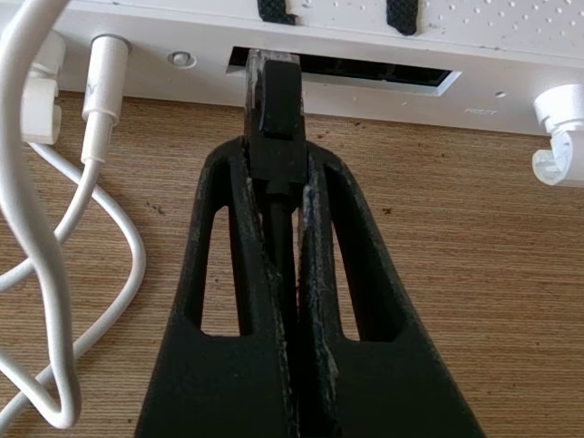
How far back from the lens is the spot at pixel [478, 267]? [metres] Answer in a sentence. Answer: Along the camera's viewing axis, the spot at pixel [478, 267] is 0.154 metres out.
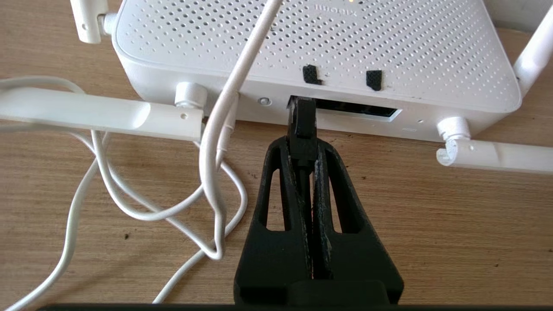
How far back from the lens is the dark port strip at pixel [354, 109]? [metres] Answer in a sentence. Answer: Along the camera's viewing axis, the dark port strip at pixel [354, 109] is 0.139 metres out.
